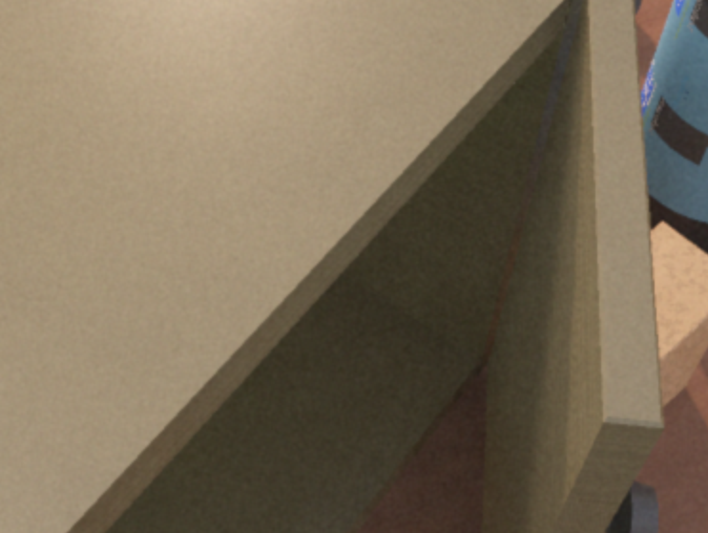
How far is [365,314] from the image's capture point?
52.9cm

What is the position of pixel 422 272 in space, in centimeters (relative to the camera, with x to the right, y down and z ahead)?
(3.1, 0.3, 49.6)

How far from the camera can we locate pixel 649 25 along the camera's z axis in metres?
0.679

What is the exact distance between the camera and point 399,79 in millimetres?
311

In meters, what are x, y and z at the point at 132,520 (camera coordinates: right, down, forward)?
(-0.095, 0.109, 0.464)

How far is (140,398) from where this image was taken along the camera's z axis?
0.817ft

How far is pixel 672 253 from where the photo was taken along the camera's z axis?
0.465 meters

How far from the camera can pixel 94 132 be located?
11.65 inches

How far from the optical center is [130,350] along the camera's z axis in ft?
0.841

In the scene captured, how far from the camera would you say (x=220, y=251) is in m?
0.274

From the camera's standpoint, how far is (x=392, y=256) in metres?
0.503
